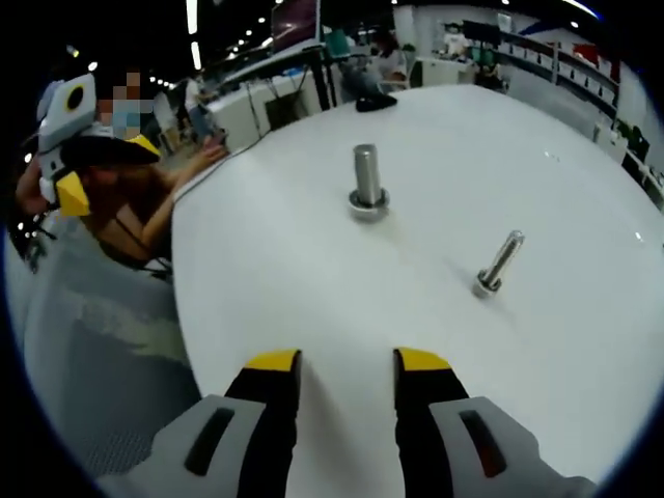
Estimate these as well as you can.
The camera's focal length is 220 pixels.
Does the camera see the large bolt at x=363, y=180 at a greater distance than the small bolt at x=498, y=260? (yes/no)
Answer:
yes
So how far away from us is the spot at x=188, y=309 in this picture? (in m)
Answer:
0.172m
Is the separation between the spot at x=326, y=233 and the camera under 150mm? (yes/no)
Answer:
no
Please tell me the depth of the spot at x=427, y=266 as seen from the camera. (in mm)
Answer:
158mm
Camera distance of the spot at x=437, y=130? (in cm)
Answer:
30.7cm
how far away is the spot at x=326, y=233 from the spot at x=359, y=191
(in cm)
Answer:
4.8cm
